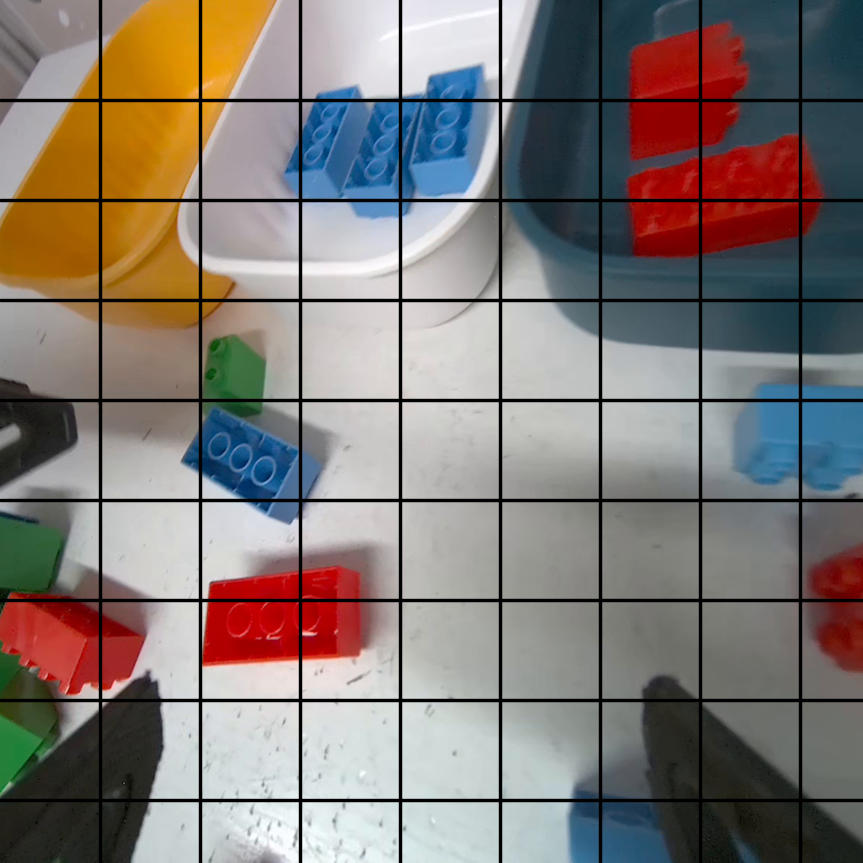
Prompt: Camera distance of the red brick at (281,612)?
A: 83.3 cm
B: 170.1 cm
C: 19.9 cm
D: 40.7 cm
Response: C: 19.9 cm

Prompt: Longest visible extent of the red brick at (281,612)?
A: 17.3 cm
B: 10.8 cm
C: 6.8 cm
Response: C: 6.8 cm

